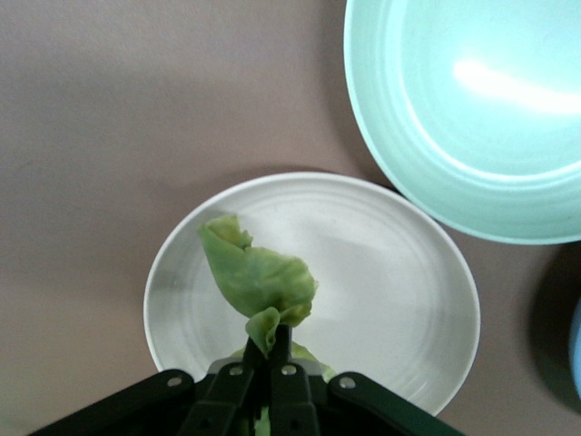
Q: Now find how far the point at (479, 71) is from the point at (320, 174). In centimeters, please.
A: Straight line: 9.4 cm.
Q: Report the point-to-point distance between the point at (69, 298) and the point at (45, 133). In centimeters, please.
A: 11.0 cm
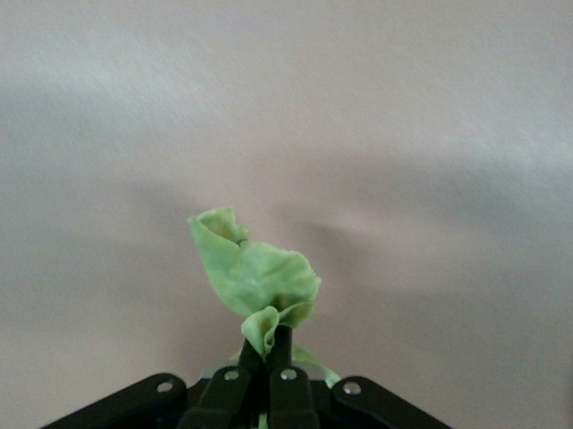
Q: Now find how far the point at (276, 391) is from the point at (443, 116). In centimeters, please.
A: Straight line: 16.6 cm.
Q: Report the point-to-point distance between the point at (290, 341) and the point at (59, 300). In centimeters, please.
A: 16.1 cm
